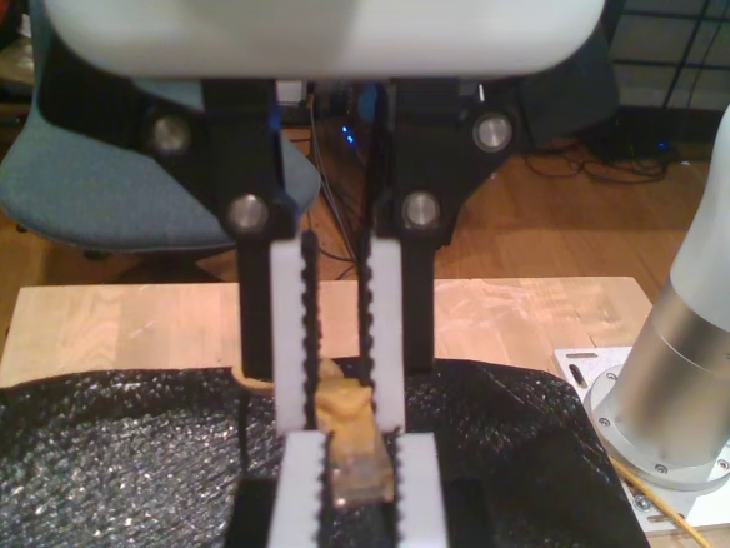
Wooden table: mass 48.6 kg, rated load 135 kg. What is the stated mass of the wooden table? 48.6 kg
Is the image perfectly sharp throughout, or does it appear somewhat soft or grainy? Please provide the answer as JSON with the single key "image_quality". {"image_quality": "somewhat soft or grainy"}
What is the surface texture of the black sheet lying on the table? Shiny and crinkled
Identify whichever of the spot at (x=670, y=419) and the spot at (x=86, y=269) lies farther from the camera. Reply in plain English. The spot at (x=86, y=269) is deeper.
I'd like the distance from the camera to the blue chair at (x=113, y=188). Reply in plain English. Around 124.4 cm.
Find the distance between the spot at (x=200, y=362) and the camera. Reply in plain English. About 65.4 cm from the camera.
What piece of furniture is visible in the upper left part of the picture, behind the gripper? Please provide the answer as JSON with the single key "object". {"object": "chair"}
